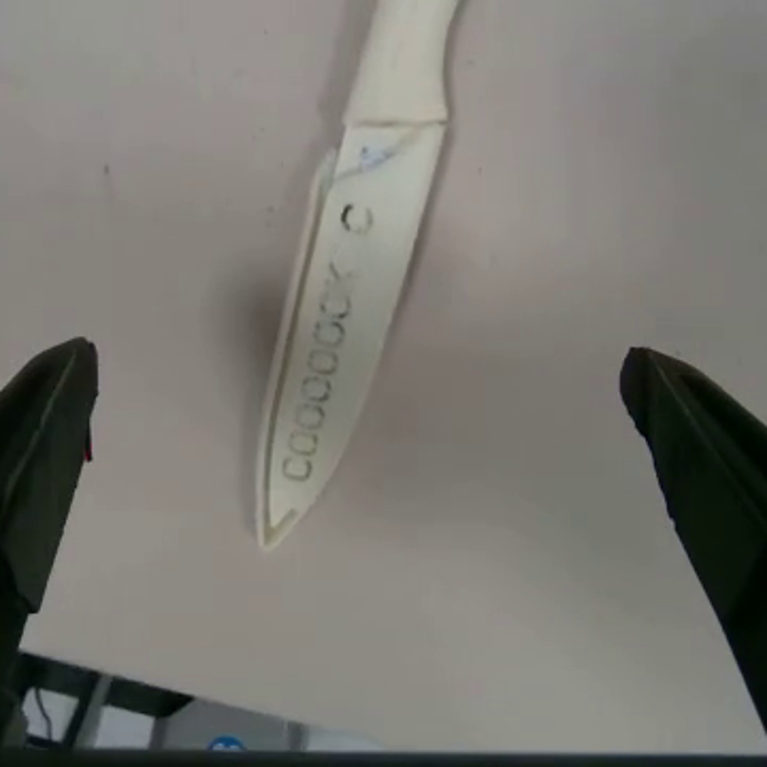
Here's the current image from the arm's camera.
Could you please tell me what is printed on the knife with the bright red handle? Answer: The knife's handle is actually off-white rather than bright red, and the lettering along its blade looks like "COOOOOCK C", though it is partly worn.
Tell me the width of the thing at (348, 318) in the real world. In centimeters, please. Digits only. Answer: 2.4
What would a ruler say the thing at (348, 318) is, lengthwise? In centimeters, please. Digits only. Answer: 10.2
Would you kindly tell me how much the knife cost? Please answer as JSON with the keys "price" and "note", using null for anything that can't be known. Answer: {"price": null, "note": "I'm sorry, but the price can't be told from the photo."}
Camera-to-thing at (348, 318) range? In centimeters, please. Digits only. Answer: 16.9
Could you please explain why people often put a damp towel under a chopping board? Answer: A damp towel helps keep the board from sliding around while someone is chopping.
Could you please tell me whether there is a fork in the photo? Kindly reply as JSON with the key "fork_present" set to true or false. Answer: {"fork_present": false}
